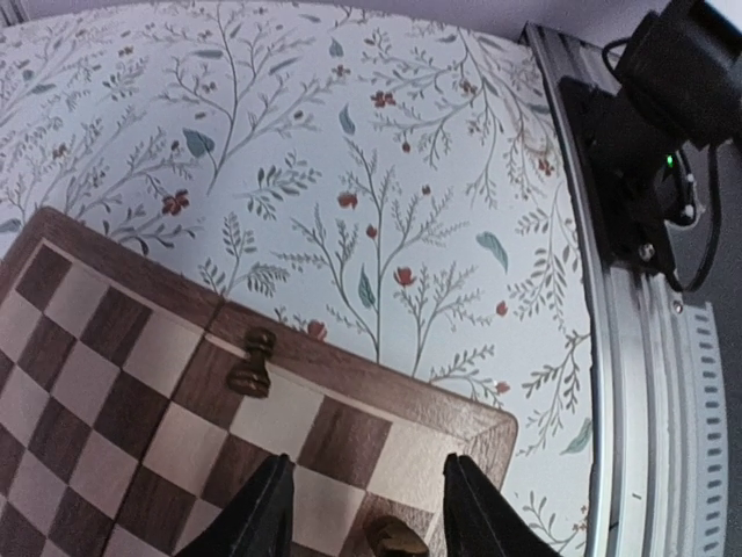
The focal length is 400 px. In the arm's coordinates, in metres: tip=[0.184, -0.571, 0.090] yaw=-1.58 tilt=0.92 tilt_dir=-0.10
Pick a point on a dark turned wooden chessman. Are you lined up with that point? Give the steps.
Dark turned wooden chessman: at (248, 380)
Spot straight below the gripper: (352, 468)
Error right in the picture: about -0.041 m
Error up in the picture: about 0.032 m
Picture right, in the arm's axes = (cos(yaw), sin(yaw)) = (cos(-1.58), sin(-1.58)) = (-0.009, -1.000)
Picture up, in the arm's axes = (-sin(yaw), cos(yaw)) = (1.000, -0.009)
Move = error right * picture right + error up * picture up = -0.041 * (-0.009, -1.000) + 0.032 * (1.000, -0.009) = (0.032, 0.041) m
Target = tip + move = (0.184, -0.571) + (0.032, 0.041) = (0.216, -0.530) m
Length of the move = sqrt(0.032^2 + 0.041^2) = 0.052 m
Lined up (within 0.02 m)? 0.052 >= 0.02, so no
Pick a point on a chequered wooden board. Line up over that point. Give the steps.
Chequered wooden board: at (128, 440)
Spot straight below the gripper: (352, 468)
Error right in the picture: about -0.095 m
Error up in the picture: about 0.002 m
Picture right, in the arm's axes = (cos(yaw), sin(yaw)) = (cos(-1.58), sin(-1.58)) = (-0.009, -1.000)
Picture up, in the arm's axes = (-sin(yaw), cos(yaw)) = (1.000, -0.009)
Move = error right * picture right + error up * picture up = -0.095 * (-0.009, -1.000) + 0.002 * (1.000, -0.009) = (0.003, 0.095) m
Target = tip + move = (0.184, -0.571) + (0.003, 0.095) = (0.187, -0.476) m
Length of the move = sqrt(0.003^2 + 0.095^2) = 0.095 m
Already lined up (within 0.02 m)? 0.095 >= 0.02, so no
